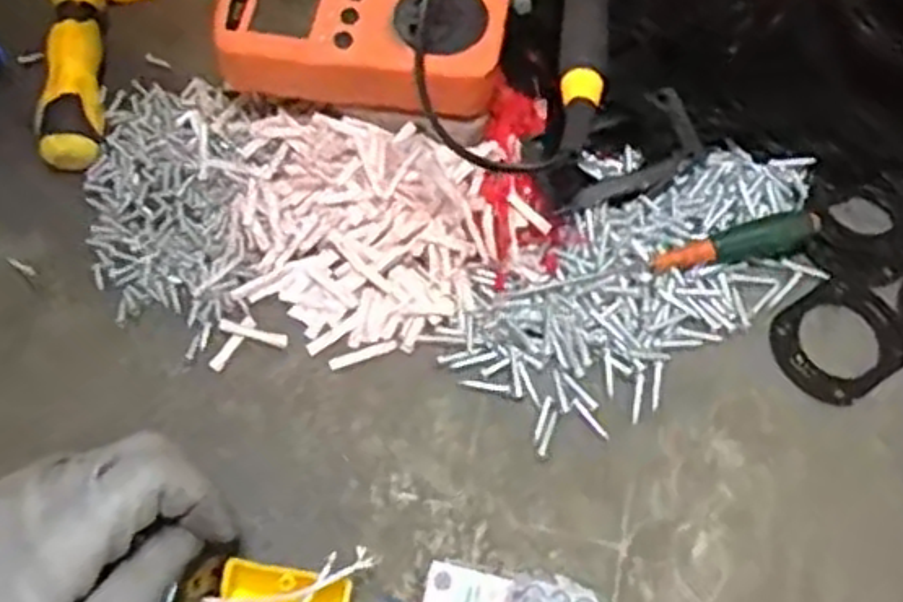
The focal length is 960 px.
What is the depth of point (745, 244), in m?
0.427
